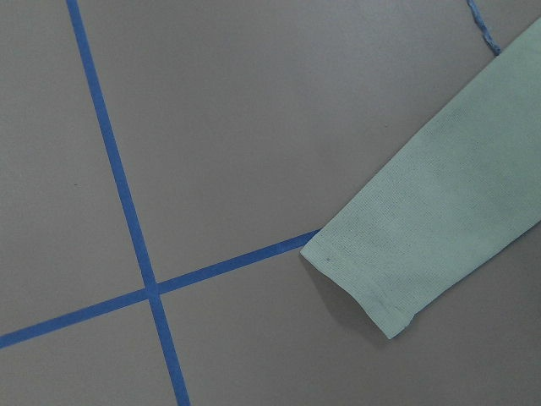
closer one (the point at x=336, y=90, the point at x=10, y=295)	the point at x=10, y=295
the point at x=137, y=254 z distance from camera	34.7 cm
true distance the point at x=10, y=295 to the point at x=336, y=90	34.9 cm
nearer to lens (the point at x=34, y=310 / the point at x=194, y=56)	the point at x=34, y=310
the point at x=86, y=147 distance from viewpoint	36.1 cm
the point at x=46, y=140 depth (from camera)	36.0 cm
